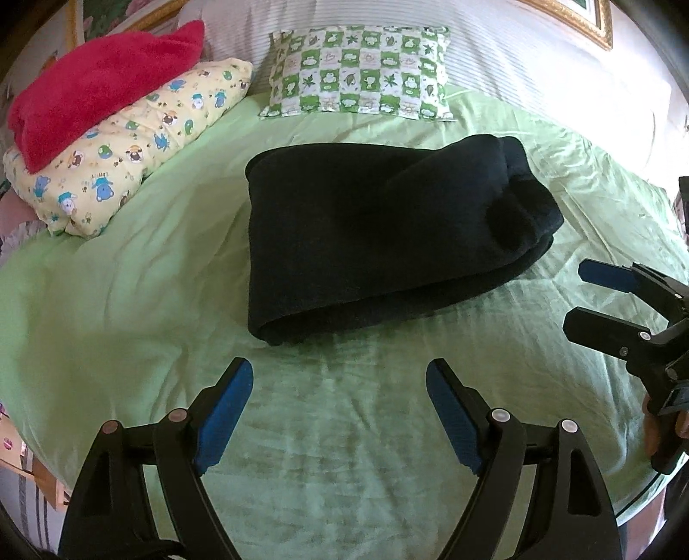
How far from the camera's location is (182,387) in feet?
0.424

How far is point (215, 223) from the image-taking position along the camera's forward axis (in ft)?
0.727

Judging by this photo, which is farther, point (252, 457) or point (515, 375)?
point (515, 375)

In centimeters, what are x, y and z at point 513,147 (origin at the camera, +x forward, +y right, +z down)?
(16.3, 14.7, -11.7)

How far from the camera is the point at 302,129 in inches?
13.93

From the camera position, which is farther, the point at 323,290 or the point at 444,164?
the point at 444,164

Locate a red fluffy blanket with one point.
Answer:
(99, 86)

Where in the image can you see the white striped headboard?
[538,65]

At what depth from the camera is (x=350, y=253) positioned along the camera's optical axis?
0.443 ft

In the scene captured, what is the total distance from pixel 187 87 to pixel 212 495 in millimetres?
545

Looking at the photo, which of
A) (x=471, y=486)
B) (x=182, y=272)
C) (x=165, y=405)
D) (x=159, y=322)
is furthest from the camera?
(x=182, y=272)

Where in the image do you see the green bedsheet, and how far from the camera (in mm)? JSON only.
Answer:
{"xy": [129, 302], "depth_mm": 166}

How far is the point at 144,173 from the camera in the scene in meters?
0.284

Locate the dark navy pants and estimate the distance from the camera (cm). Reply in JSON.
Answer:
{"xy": [379, 233], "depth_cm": 14.3}

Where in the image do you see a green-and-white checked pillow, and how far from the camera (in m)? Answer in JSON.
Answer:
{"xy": [362, 73], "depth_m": 0.341}

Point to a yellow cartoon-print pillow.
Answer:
[129,147]

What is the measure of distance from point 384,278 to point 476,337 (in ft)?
0.255

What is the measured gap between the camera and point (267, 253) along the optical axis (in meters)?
0.132

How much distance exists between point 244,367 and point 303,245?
0.221 feet

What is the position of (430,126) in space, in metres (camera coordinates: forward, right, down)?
(0.362, 0.153, -0.267)

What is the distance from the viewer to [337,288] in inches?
4.92

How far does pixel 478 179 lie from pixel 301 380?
17.6 centimetres

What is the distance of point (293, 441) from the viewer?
11.4 centimetres
